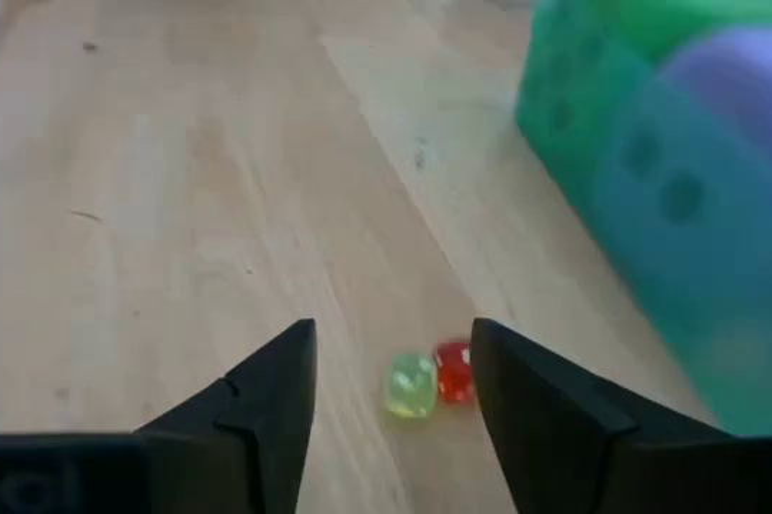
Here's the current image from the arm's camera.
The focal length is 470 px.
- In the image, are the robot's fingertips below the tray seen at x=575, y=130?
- Yes.
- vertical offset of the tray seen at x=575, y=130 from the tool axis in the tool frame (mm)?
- The up/down offset of the tray seen at x=575, y=130 from the tool axis, in the gripper's own frame, is 37 millimetres up.
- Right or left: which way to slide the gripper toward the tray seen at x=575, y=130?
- Compared with the jaws, the tray seen at x=575, y=130 is off to the right.
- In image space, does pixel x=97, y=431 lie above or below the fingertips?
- In the shot, pixel x=97, y=431 is below the fingertips.
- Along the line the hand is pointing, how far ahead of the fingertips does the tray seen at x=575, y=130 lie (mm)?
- In the pointing direction, the distance still to close between the jaws and the tray seen at x=575, y=130 is 120 millimetres.
